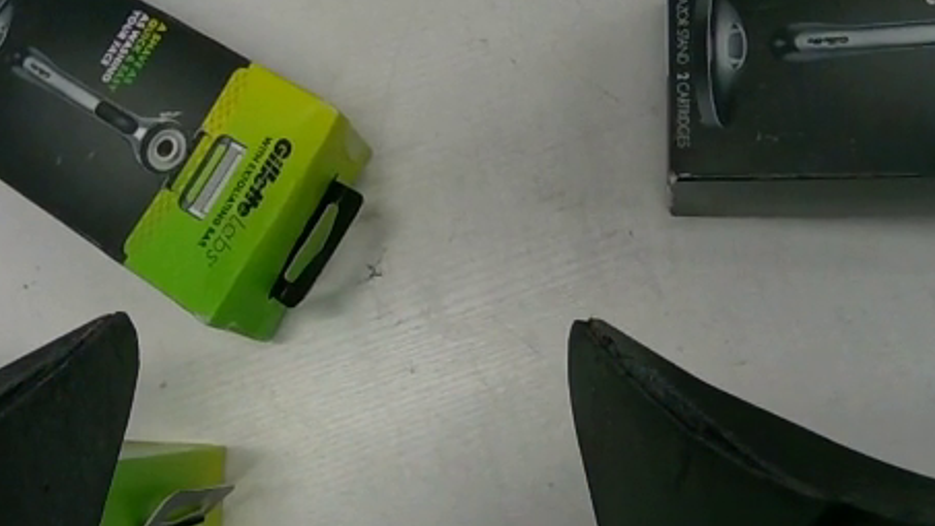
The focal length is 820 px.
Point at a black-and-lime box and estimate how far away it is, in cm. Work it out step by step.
Pixel: (164, 145)
Endpoints: (84, 236), (210, 40)
Apparent size = √((210 − 84)² + (236 − 40)²) = 233 px
Actual size ≈ 9.4 cm
Distance from the camera = focal length × actual size ÷ apparent size = 820 × 9.4 ÷ 233 = 33.1 cm
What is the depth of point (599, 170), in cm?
33.9
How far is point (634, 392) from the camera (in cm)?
11.3
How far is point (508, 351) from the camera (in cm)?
33.2
